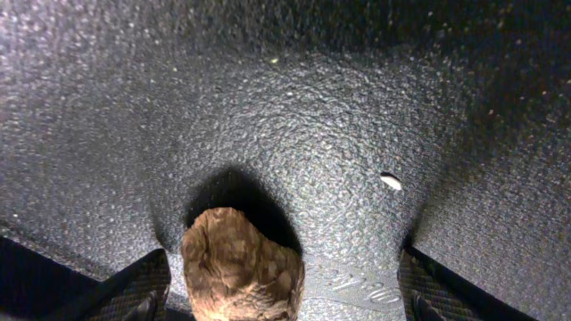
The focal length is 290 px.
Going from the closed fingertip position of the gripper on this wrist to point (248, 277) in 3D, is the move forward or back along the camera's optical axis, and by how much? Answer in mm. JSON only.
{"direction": "back", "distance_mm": 23}

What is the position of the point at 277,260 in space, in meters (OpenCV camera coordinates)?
(-0.003, 0.028, 0.081)

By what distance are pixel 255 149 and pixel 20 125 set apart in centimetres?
5.3

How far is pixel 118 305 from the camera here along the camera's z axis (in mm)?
68

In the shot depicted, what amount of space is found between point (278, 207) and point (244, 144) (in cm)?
2.3

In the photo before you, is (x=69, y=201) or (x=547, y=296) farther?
(x=547, y=296)

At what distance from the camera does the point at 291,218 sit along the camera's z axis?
0.278 feet

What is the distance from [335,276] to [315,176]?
0.173 feet

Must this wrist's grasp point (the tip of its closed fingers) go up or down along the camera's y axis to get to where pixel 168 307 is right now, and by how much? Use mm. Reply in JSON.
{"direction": "down", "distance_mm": 30}

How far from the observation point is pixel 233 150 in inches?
2.70

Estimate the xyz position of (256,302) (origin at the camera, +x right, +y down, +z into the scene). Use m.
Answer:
(-0.008, 0.036, 0.074)

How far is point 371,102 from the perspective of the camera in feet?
0.196

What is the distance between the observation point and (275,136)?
2.59 inches

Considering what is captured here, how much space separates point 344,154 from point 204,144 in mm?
33

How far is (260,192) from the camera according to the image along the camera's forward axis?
78mm

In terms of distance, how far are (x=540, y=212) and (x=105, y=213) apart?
0.126 m

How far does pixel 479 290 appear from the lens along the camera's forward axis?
6.5 cm

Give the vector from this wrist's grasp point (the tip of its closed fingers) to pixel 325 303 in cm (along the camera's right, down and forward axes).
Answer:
(1.7, 2.7, 2.7)

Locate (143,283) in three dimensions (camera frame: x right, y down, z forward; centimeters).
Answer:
(-3.9, 3.3, 7.9)

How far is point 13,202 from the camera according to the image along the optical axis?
82 mm

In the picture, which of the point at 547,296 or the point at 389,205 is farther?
the point at 547,296

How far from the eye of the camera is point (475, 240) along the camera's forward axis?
0.298 feet

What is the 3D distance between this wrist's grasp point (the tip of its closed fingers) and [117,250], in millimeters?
57

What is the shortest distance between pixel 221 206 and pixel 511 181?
0.077 m

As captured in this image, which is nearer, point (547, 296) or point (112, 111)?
point (112, 111)
